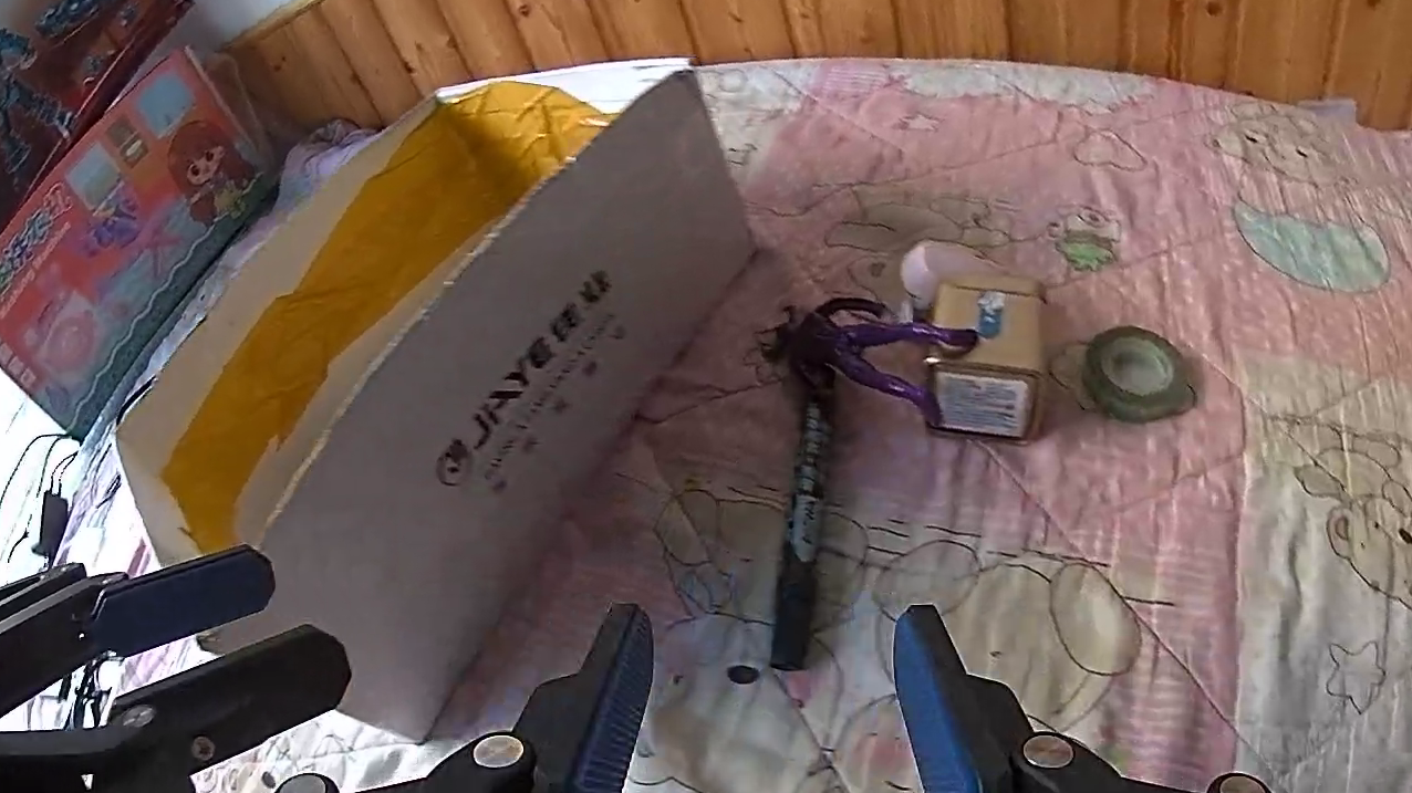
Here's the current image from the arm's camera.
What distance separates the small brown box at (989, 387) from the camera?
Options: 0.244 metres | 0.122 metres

0.244 metres

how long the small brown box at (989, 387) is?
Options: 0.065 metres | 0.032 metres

0.065 metres

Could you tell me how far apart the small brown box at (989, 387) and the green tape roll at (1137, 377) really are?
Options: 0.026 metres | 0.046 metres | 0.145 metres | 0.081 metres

0.081 metres

